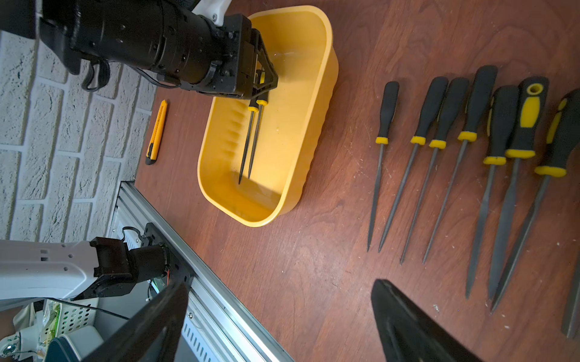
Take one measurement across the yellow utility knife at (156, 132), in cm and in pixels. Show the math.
Actual size ≈ 15.5 cm
Opposite edges: (149, 164), (164, 100)
Size in the image = sqrt((164 - 149)^2 + (164 - 100)^2) = 66 px
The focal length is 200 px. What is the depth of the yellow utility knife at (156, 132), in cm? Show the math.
Distance = focal length * actual size / size in the image = 200 * 15.5 / 66 = 47.0 cm
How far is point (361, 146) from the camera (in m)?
0.241
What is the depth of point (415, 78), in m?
0.215
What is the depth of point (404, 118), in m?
0.218
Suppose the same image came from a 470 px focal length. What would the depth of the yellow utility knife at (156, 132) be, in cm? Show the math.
Distance = focal length * actual size / size in the image = 470 * 15.5 / 66 = 110.4 cm
